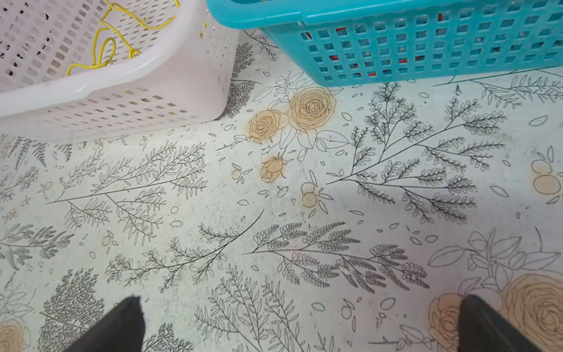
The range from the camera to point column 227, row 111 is 0.28 m.
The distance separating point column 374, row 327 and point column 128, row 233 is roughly 0.19 m.
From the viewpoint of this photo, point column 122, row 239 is 0.27 m away.
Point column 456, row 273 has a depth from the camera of 0.18 m.
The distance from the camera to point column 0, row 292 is 0.29 m.
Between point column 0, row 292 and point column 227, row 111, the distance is 0.23 m.
